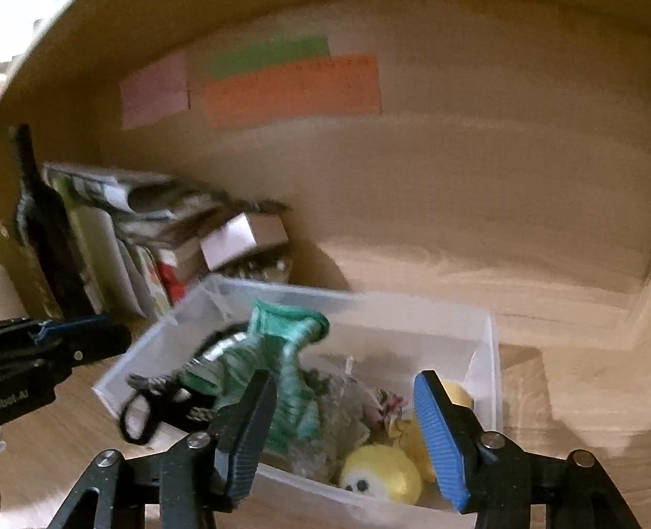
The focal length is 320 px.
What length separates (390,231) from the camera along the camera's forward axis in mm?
339

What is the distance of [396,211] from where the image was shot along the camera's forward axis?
32.7 cm

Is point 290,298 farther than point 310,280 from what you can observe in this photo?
No

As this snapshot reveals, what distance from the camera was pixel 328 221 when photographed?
1.184 feet

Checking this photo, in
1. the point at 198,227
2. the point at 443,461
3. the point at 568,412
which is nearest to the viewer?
the point at 443,461

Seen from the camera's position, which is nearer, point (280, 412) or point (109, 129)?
point (280, 412)

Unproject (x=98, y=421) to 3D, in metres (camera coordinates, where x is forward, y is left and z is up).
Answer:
(0.232, 0.232, -0.147)

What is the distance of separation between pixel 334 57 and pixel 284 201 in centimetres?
17.4

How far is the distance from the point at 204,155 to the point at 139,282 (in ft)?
0.59

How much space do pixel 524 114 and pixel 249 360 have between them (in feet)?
1.00

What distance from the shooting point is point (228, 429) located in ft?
0.25

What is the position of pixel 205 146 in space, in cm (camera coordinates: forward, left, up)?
(37.2, 15.3, 15.4)

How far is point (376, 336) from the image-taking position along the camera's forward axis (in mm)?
265

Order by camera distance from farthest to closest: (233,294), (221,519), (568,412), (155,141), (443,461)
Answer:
(155,141) → (233,294) → (568,412) → (221,519) → (443,461)

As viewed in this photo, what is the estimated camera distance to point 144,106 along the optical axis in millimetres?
372

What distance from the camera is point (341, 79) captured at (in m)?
0.28

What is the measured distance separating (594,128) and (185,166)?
0.48 m

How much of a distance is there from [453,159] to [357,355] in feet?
0.69

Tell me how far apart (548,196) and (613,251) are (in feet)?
0.34

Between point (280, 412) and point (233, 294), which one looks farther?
point (233, 294)

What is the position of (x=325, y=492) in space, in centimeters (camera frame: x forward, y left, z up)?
(11.7, 0.1, -10.1)

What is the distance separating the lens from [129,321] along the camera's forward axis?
14.94 inches

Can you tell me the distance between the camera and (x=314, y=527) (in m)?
0.15
